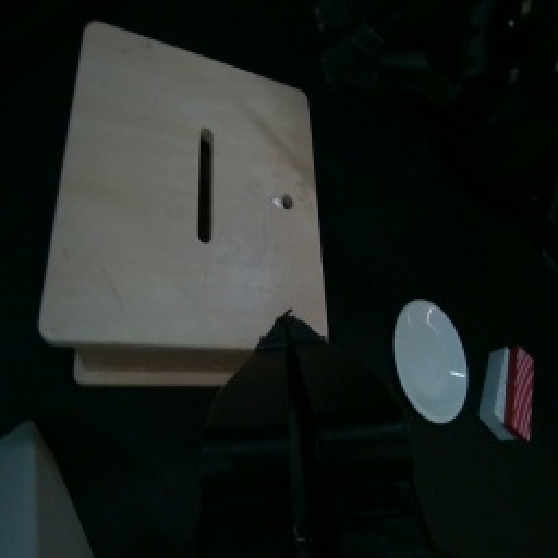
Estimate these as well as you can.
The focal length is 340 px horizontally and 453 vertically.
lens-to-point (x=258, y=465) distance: 7.0 cm
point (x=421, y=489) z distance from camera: 7.3 cm
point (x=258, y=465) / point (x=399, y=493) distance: 3.1 cm
